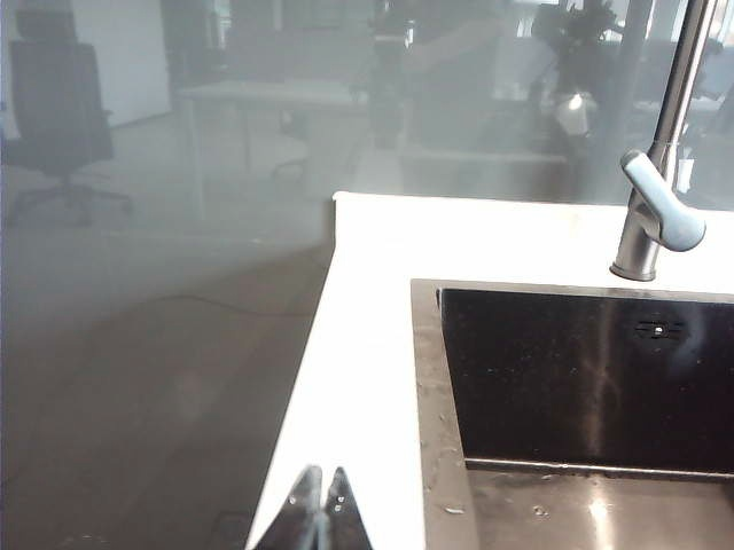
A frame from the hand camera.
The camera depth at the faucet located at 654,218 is 49 cm.
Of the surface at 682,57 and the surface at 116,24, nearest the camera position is the surface at 682,57.
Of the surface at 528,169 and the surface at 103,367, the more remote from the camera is the surface at 103,367.
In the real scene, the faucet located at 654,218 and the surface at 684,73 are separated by 14 cm, point to point.
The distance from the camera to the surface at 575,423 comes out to 55 cm.
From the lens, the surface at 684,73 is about 48 cm away.
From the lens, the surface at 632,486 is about 55 cm away.
